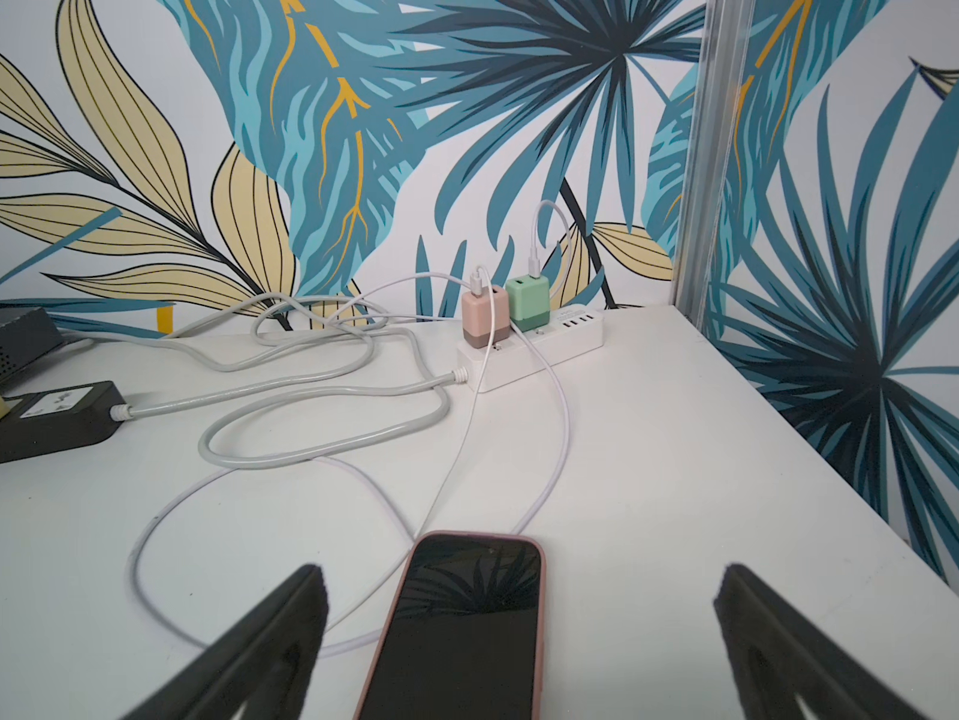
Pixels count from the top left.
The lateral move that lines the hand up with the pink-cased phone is 26 mm left.
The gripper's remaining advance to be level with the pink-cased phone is 60 mm.
